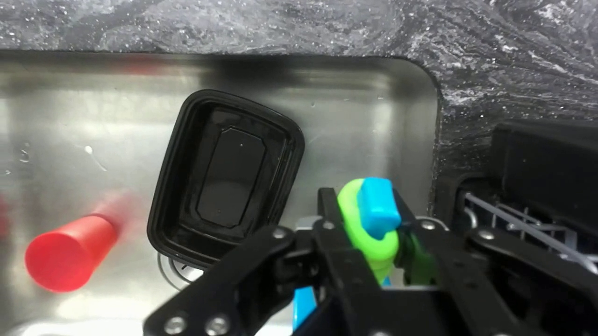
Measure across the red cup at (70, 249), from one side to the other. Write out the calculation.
Real size: about 7.5 cm
Edges: (61, 226), (85, 283)
Size in the image = sqrt((85 - 61)^2 + (283 - 226)^2) = 62 px
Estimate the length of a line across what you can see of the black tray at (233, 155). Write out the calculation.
Real size: about 15.7 cm
Edges: (163, 163), (284, 204)
Size in the image = sqrt((284 - 163)^2 + (204 - 163)^2) = 128 px
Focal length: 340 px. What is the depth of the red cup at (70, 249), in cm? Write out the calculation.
Distance = focal length * real size / size in the image = 340 * 7.5 / 62 = 41.1 cm
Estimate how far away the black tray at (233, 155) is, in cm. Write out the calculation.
Distance = focal length * real size / size in the image = 340 * 15.7 / 128 = 41.7 cm
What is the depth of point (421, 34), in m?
0.285
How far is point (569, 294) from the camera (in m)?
0.095
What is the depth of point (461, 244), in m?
0.119
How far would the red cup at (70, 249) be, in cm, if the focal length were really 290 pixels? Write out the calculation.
Distance = focal length * real size / size in the image = 290 * 7.5 / 62 = 35.1 cm
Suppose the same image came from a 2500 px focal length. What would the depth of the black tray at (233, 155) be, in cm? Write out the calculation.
Distance = focal length * real size / size in the image = 2500 * 15.7 / 128 = 306.6 cm
